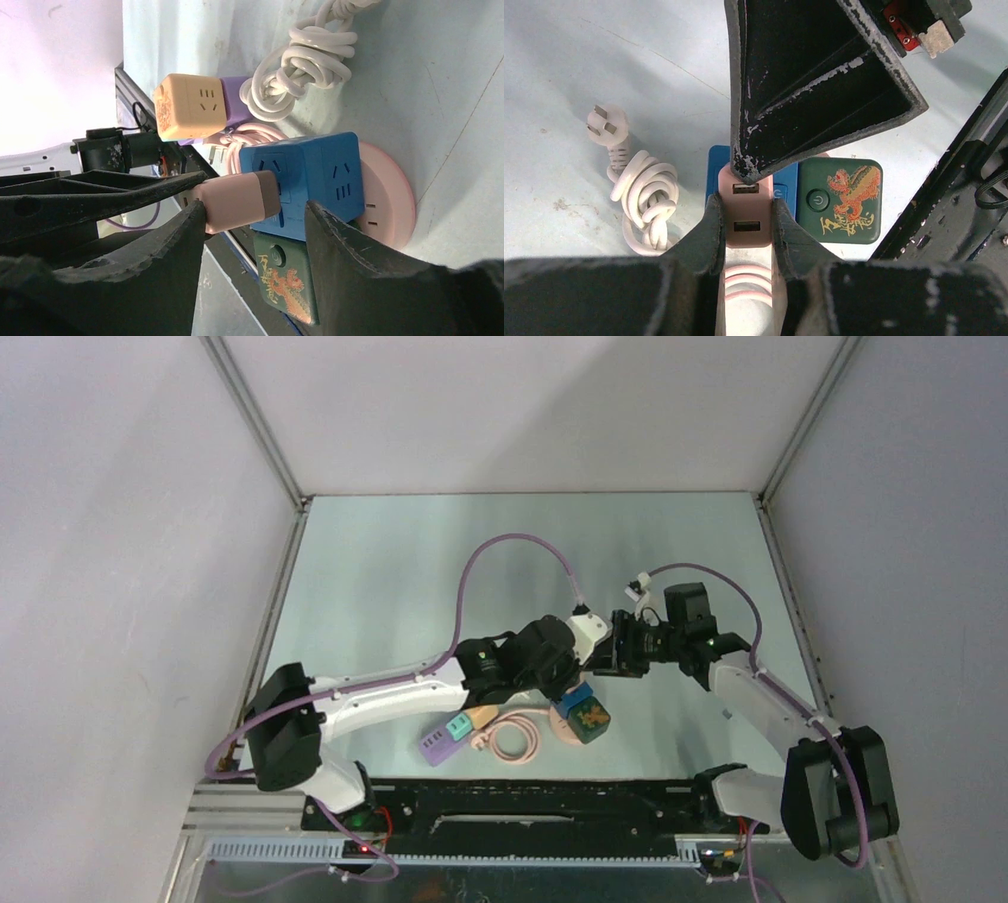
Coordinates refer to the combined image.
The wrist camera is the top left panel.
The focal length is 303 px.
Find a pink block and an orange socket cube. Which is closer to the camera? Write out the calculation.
Pink block: pixel (236, 200), depth ≈ 15.5 cm
Orange socket cube: pixel (187, 104), depth ≈ 29.2 cm
Comparison: 15.5 < 29.2
Closer to the camera: pink block
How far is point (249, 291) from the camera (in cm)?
41.3
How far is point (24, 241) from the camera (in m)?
0.129
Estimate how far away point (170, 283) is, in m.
0.085
